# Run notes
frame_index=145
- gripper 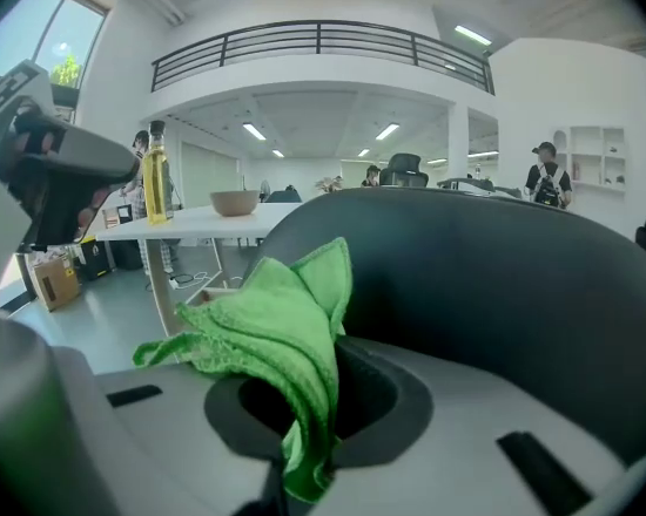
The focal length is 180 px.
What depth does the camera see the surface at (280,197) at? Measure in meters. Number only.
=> 1.724
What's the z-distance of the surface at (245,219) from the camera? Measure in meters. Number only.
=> 0.285
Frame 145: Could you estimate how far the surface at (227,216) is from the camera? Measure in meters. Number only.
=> 0.314
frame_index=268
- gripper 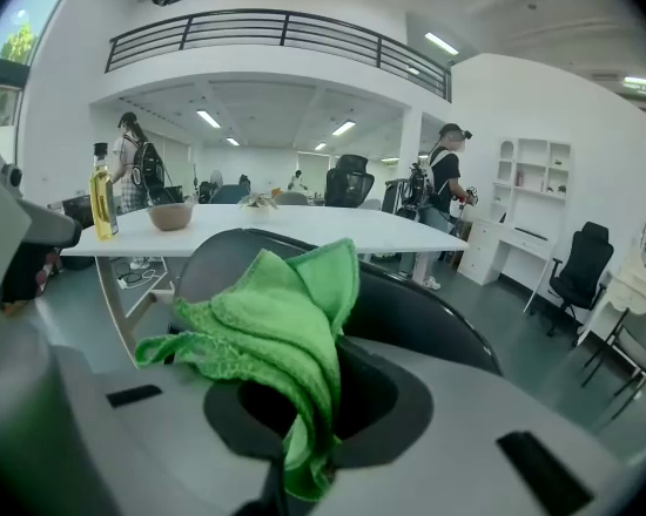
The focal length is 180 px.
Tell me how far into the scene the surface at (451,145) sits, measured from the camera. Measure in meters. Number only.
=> 1.138
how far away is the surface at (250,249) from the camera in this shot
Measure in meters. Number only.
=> 0.185
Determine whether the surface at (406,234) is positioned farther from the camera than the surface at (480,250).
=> No.
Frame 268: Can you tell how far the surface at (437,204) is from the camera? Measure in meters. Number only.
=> 1.253
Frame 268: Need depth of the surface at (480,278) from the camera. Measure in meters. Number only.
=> 1.634
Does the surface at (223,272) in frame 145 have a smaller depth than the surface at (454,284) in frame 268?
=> Yes.
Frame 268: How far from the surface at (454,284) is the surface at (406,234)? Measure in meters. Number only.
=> 1.732
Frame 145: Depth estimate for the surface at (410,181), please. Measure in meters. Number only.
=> 1.337
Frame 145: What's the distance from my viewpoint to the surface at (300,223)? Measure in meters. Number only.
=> 0.172
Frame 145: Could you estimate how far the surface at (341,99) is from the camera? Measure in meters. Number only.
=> 2.414
